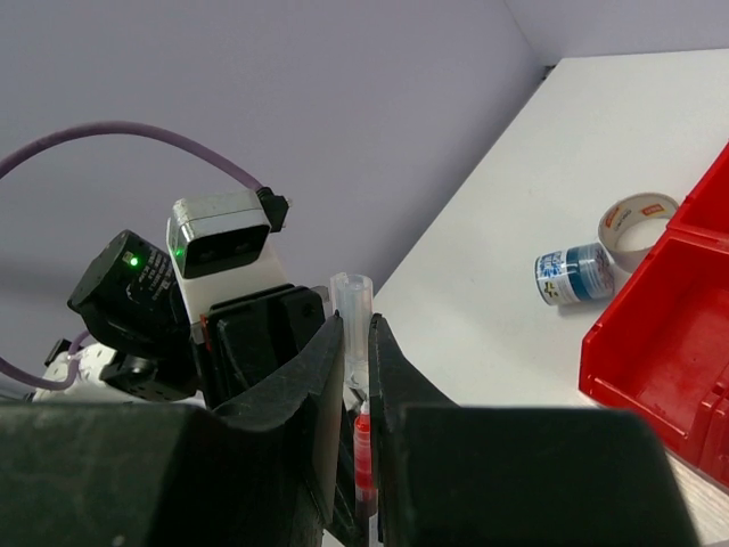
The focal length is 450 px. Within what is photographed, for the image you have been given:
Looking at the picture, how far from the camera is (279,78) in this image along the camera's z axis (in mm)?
688

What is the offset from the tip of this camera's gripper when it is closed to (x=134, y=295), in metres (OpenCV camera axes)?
(-0.140, -0.004, 0.121)

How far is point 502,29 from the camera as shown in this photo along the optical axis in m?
0.827

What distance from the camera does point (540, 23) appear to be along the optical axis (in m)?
0.798

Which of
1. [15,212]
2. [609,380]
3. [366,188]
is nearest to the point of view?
[609,380]

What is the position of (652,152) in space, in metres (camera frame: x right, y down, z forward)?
(0.372, -0.158, 0.592)

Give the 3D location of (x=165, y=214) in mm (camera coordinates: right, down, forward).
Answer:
(-318, -85, 678)

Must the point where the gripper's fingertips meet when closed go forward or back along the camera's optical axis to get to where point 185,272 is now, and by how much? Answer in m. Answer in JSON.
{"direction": "forward", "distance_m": 0.067}

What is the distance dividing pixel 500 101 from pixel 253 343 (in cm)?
80.7

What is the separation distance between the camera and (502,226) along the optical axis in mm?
709

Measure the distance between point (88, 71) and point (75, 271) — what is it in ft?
0.918

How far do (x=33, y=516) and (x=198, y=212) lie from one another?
190 mm

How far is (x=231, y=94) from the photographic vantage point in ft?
2.182

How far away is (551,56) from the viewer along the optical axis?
849 mm

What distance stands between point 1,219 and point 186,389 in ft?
1.513

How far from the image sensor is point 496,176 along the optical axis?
0.784 meters

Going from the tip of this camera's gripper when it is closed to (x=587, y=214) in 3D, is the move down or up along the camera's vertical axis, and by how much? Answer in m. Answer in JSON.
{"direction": "up", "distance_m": 0.095}

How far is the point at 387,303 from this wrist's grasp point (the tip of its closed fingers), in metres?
0.655

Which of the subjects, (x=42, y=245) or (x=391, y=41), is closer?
(x=42, y=245)

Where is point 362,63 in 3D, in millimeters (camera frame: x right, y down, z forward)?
(-19, -343, 737)

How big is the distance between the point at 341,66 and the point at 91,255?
1.580 ft

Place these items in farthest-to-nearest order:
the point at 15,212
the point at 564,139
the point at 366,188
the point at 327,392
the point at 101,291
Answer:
the point at 366,188
the point at 564,139
the point at 15,212
the point at 101,291
the point at 327,392

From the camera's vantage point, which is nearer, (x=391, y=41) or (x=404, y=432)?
(x=404, y=432)

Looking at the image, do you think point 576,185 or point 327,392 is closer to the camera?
point 327,392

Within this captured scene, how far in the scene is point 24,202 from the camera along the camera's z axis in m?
0.596

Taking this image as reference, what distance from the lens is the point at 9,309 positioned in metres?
0.628

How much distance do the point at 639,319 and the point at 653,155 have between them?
26.5 centimetres
